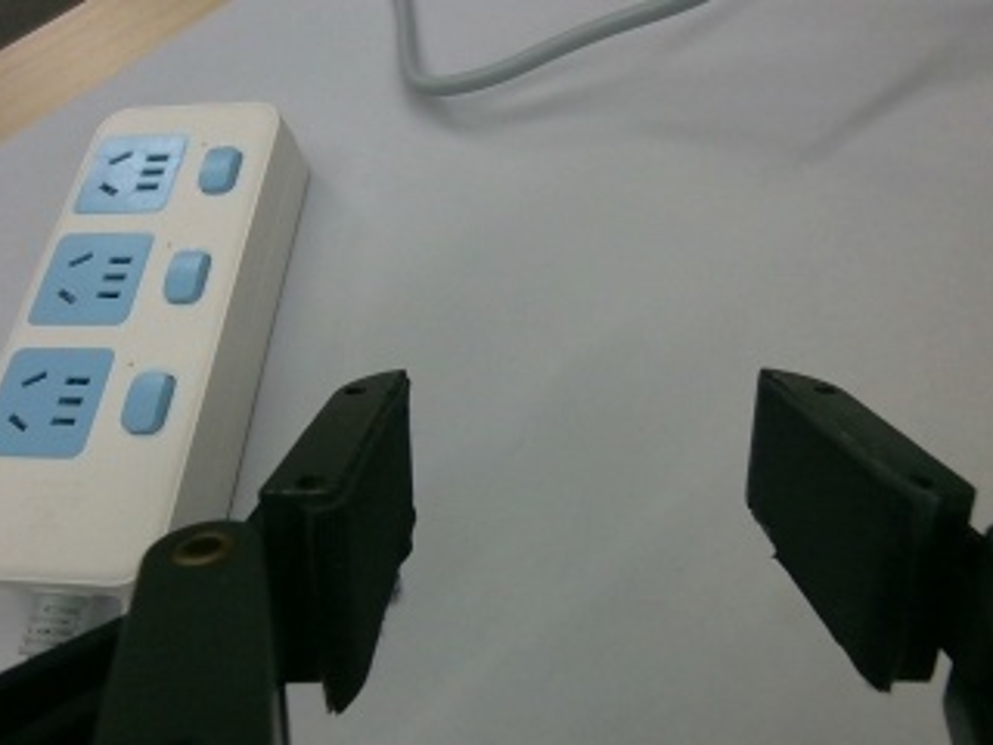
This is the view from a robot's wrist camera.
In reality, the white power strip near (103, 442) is 76 millimeters wide.
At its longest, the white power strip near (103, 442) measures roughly 163 millimeters.
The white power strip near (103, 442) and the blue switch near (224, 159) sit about 99 millimeters from each other.
